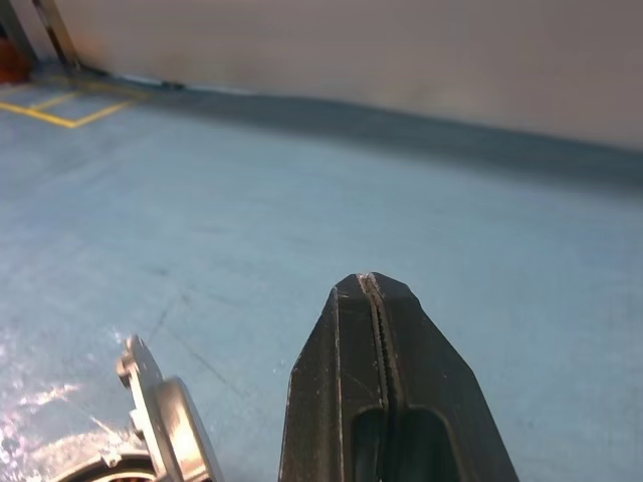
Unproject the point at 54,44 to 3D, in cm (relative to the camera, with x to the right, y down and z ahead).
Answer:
(-56.7, -42.6, 84.2)

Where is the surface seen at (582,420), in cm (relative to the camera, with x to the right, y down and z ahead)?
(14.3, 9.7, 21.3)

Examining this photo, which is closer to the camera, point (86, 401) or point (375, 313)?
point (375, 313)

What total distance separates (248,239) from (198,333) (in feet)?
0.357

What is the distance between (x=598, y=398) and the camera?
222 millimetres

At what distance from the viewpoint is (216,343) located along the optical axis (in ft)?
0.875

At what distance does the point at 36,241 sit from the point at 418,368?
16.99 inches

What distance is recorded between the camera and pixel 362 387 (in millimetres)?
62

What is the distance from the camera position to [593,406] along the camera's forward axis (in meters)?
0.219

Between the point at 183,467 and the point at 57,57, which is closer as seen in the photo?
the point at 183,467

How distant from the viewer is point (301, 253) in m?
0.337

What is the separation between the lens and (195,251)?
13.77 inches

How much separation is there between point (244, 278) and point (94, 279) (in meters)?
0.130

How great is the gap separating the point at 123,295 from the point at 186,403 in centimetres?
23.2

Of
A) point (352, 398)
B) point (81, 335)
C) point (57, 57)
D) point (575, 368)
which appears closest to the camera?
point (352, 398)

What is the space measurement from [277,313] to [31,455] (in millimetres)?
161

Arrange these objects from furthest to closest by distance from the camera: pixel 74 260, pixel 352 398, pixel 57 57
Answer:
pixel 57 57
pixel 74 260
pixel 352 398

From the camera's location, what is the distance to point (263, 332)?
271 mm

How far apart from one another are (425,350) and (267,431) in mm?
178

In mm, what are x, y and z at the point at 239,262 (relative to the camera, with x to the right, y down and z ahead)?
(-66, 17, 333)

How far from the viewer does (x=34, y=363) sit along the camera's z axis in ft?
0.878

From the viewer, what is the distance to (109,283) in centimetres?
32.6

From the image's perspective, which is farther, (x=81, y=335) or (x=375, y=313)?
(x=81, y=335)
